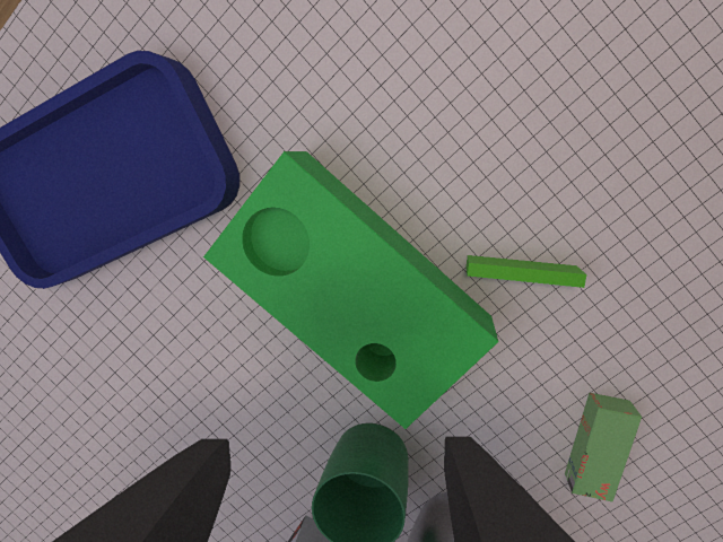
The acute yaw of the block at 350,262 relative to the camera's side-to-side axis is 40 degrees.
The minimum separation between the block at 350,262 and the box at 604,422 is 8.3 cm.
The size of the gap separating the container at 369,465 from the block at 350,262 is 3.0 cm.
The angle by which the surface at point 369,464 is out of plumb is 0 degrees.
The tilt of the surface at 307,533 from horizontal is 90 degrees.
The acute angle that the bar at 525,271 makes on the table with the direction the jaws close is 4 degrees.
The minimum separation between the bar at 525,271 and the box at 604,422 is 8.0 cm.
